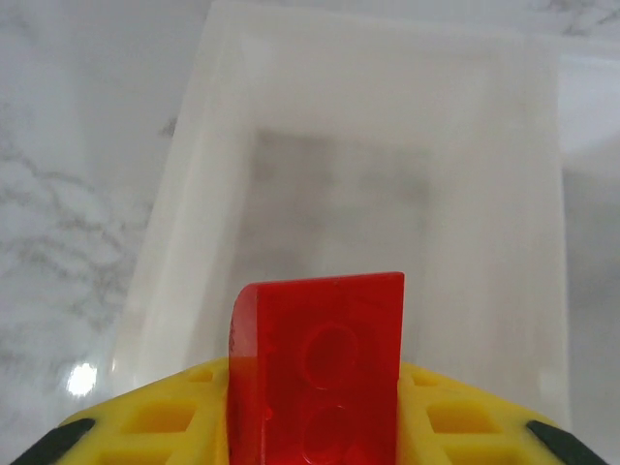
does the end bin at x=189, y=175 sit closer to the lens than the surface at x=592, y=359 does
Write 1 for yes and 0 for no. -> 1
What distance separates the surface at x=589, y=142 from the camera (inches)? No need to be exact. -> Roughly 7 in.
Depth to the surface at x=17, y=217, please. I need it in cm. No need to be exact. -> Roughly 20 cm.
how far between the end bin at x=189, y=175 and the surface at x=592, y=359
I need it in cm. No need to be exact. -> Roughly 20 cm.
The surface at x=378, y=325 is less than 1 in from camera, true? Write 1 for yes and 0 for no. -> 0
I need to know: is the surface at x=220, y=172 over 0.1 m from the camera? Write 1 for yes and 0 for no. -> 1
